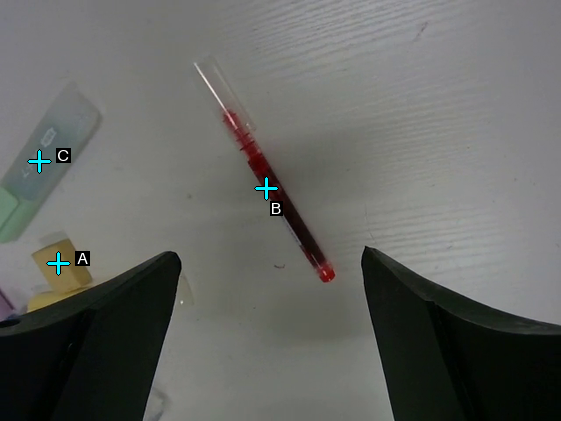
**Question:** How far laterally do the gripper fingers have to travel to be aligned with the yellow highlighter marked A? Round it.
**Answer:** Left 14 cm

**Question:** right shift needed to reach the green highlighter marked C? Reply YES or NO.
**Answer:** NO

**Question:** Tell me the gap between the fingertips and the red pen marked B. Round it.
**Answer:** 7 cm

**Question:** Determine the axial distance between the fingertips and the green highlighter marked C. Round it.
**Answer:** 8 cm

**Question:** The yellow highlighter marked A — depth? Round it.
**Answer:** 23 cm

